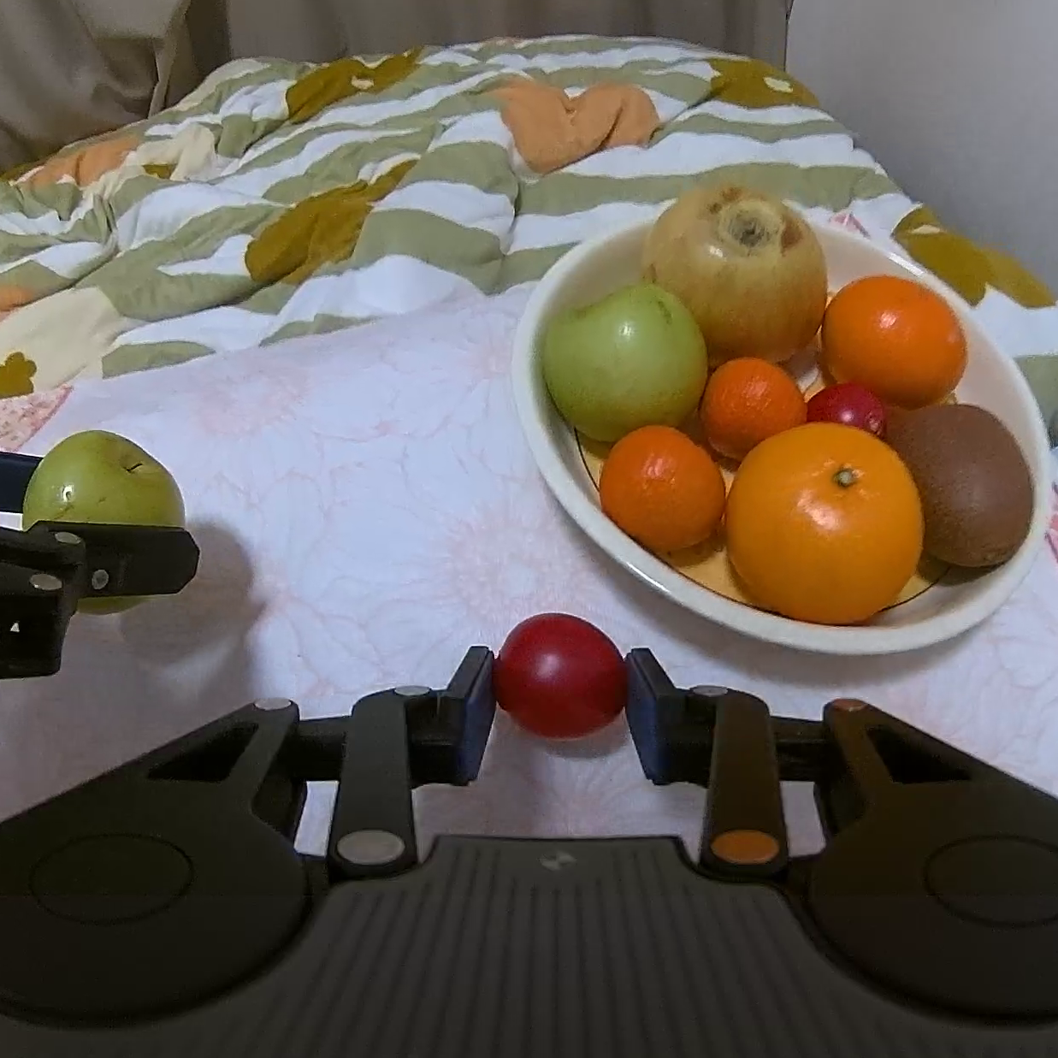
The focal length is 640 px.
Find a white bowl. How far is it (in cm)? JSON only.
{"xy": [600, 265], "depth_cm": 23.7}
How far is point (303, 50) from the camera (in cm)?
93.8
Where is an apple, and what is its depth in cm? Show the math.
Position in the image: (624, 362)
Edges: (546, 382), (703, 343)
Apparent size = sqrt((703 - 546)**2 + (382 - 343)**2) = 162 px
Actual size ~ 5.0 cm
Distance from the camera = focal length * actual size / apparent size = 640 * 5.0 / 162 = 19.8 cm
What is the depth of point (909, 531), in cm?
15.4
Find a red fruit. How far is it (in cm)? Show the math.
Position in the image: (558, 670)
Edges: (559, 614), (559, 738)
Apparent size = 738 - 614 = 124 px
Actual size ~ 2.8 cm
Distance from the camera = focal length * actual size / apparent size = 640 * 2.8 / 124 = 14.5 cm
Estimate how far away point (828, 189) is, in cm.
62.1
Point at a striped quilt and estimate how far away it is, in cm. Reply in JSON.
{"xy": [297, 199], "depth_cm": 63.3}
